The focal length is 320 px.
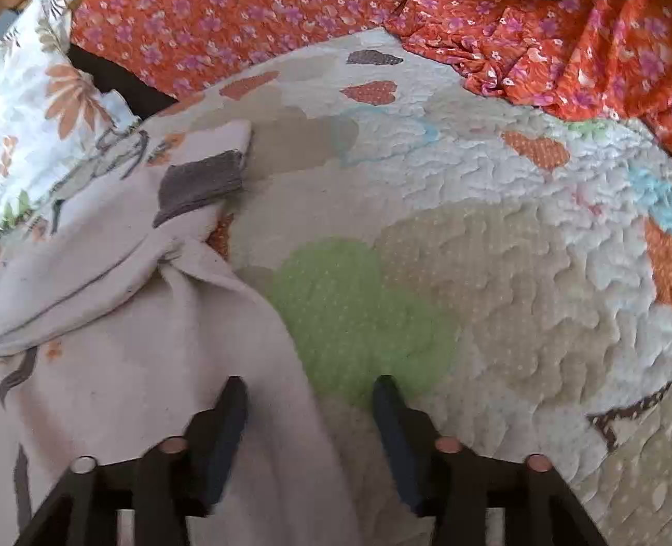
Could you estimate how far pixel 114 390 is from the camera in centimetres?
13.6

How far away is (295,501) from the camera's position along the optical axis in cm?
9.4

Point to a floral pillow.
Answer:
(23, 114)

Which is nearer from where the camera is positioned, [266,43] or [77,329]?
[77,329]

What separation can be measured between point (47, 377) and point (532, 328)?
293 mm

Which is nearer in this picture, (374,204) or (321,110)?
(374,204)

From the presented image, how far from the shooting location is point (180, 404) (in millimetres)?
125

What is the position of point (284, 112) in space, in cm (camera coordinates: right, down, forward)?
(-4.8, -16.1, 28.8)

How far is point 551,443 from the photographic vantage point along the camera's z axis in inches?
3.52

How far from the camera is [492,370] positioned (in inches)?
4.48

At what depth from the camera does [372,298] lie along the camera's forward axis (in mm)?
147

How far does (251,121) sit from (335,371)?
26.6 cm

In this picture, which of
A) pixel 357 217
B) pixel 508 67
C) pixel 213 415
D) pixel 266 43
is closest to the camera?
pixel 213 415

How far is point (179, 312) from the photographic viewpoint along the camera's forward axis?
0.494 feet

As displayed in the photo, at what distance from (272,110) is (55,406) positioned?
324 mm

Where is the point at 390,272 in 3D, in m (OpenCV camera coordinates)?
(0.027, -0.001, 0.154)

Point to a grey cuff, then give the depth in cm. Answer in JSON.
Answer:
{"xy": [200, 185], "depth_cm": 20.9}

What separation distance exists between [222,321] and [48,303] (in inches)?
7.01

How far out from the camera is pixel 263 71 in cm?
39.1
